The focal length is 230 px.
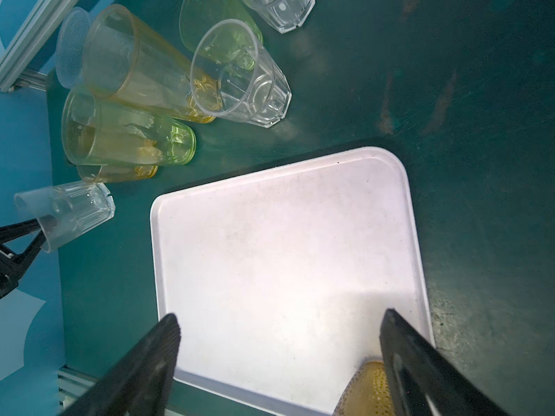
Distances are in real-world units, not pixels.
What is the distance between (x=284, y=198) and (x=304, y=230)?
0.04 m

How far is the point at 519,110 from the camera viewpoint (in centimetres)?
18.5

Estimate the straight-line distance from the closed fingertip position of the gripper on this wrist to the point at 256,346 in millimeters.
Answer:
250

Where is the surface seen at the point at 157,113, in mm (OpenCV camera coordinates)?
(-144, -106, 273)

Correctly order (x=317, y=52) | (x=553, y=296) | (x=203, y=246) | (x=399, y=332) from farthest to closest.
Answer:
(x=203, y=246)
(x=317, y=52)
(x=553, y=296)
(x=399, y=332)

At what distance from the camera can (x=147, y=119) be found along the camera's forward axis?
0.28 metres

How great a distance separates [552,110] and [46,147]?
94.0 centimetres

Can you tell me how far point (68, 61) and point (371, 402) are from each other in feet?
1.43

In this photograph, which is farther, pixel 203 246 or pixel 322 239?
pixel 203 246

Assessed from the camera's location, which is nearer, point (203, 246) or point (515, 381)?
point (515, 381)

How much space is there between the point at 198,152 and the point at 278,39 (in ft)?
0.60

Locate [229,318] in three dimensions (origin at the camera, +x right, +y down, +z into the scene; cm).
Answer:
(-6.7, 14.1, 33.4)

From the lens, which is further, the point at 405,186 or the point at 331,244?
the point at 331,244

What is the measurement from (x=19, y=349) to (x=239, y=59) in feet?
2.54

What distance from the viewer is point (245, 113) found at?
8.91 inches

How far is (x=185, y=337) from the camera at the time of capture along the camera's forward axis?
37.6 centimetres

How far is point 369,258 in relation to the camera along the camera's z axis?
243mm

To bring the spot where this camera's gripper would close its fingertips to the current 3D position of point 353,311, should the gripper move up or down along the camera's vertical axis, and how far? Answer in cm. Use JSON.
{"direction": "down", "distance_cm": 5.7}

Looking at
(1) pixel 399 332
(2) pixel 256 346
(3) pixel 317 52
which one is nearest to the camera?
(1) pixel 399 332

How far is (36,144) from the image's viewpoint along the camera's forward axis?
1.958ft

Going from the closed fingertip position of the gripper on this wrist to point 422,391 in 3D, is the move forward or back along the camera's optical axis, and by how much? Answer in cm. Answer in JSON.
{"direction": "back", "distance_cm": 1.7}

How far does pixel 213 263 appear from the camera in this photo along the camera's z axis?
34.4 cm

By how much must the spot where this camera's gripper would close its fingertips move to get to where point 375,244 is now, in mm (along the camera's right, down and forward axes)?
(100, -10, 142)

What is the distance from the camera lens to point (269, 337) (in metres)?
0.30

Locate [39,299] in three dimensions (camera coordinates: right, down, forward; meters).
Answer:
(-0.579, 0.206, 0.577)

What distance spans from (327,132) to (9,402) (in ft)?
2.79

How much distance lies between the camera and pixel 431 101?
0.693 feet
